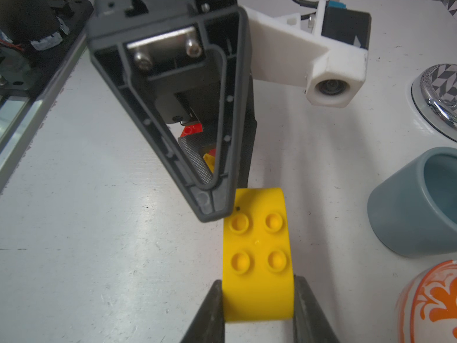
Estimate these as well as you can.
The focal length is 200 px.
Q1. After turning the printed photo 180 degrees, which side of the yellow lego brick at pixel 258,279 is the blue-grey cup at pixel 434,224 on, left or right?
A1. Left

Q2. Would a stick that only spans the distance from the camera to the blue-grey cup at pixel 434,224 be long enough to touch the yellow lego brick at pixel 258,279 from the camera?
A2. Yes

Q3. Someone says the blue-grey cup at pixel 434,224 is nearer to the camera than the yellow lego brick at pixel 258,279. Are they right?
A3. No

Q4. Which one, the yellow lego brick at pixel 258,279 or the blue-grey cup at pixel 434,224, is not the rightmost of the two?
A4. The yellow lego brick

